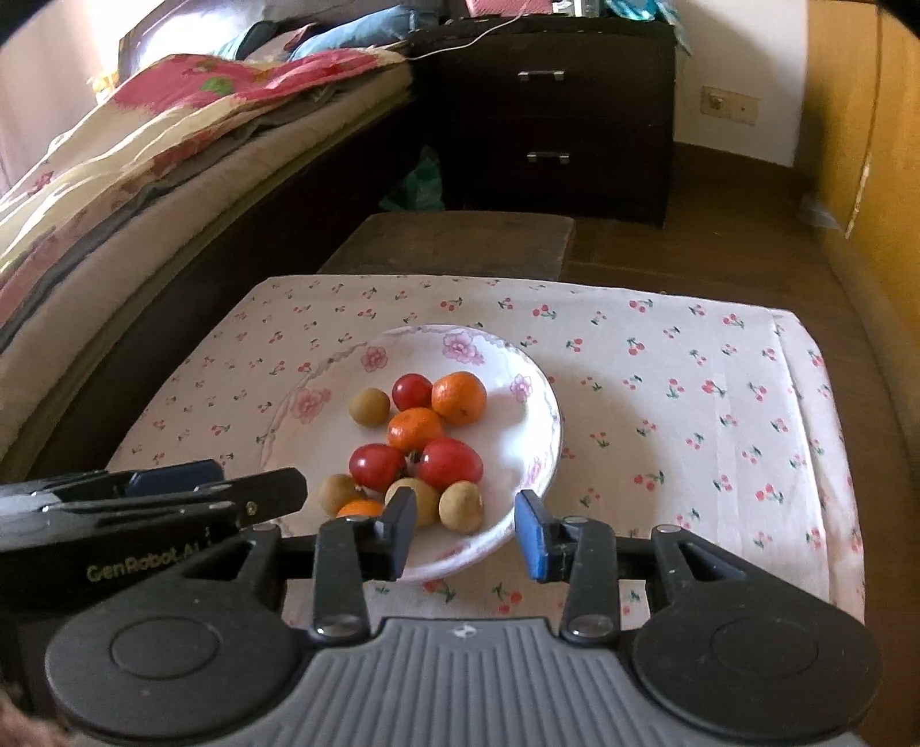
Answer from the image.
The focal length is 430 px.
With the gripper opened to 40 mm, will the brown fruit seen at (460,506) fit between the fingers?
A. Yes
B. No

A

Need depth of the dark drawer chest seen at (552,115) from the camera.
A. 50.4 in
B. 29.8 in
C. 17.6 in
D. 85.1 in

B

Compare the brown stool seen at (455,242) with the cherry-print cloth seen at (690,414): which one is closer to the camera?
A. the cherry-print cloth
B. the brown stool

A

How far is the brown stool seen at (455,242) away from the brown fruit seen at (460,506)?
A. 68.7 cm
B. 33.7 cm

B

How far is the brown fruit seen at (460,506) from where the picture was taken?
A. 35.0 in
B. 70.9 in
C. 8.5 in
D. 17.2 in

C

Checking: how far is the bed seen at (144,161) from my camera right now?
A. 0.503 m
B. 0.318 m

B

